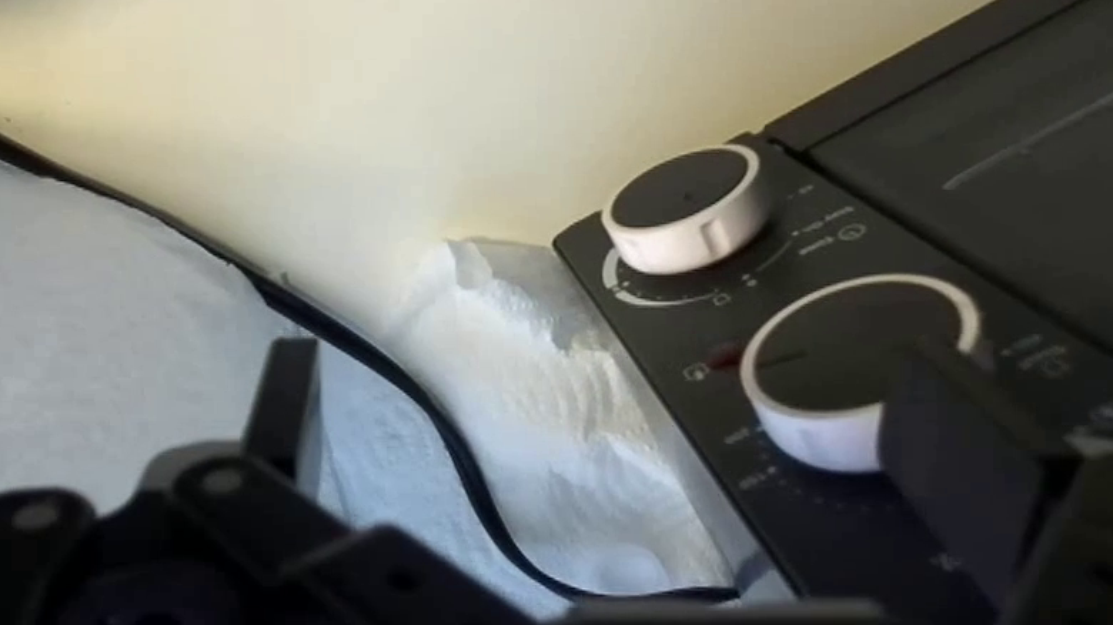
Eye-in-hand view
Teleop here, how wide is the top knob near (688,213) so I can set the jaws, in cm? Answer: about 3.9cm
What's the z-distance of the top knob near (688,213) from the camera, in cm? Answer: about 25.4cm
